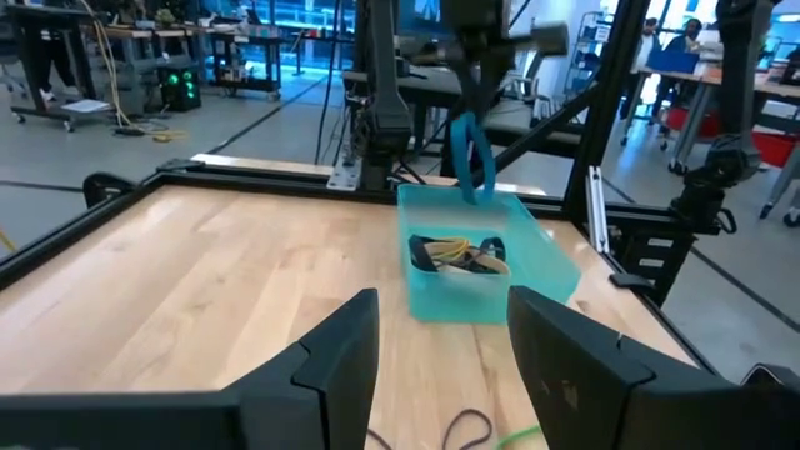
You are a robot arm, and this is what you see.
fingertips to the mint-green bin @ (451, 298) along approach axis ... 27.3cm
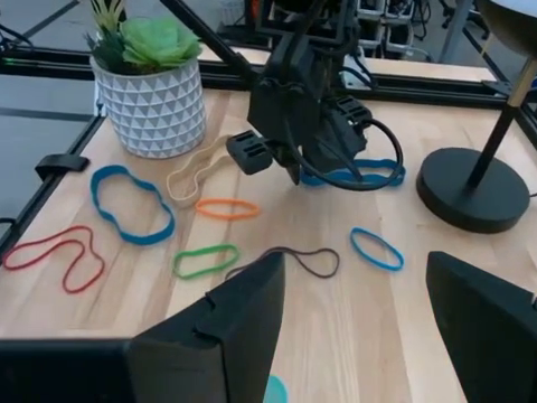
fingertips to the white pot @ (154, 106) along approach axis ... 37.5cm
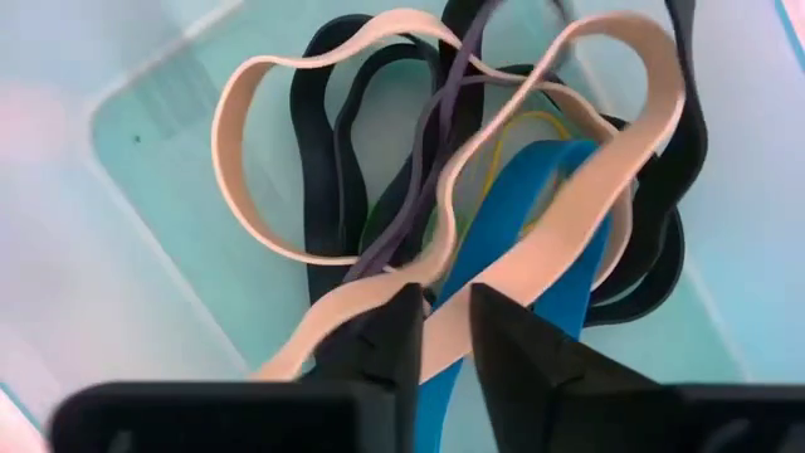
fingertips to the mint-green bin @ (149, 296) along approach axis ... 4.2cm
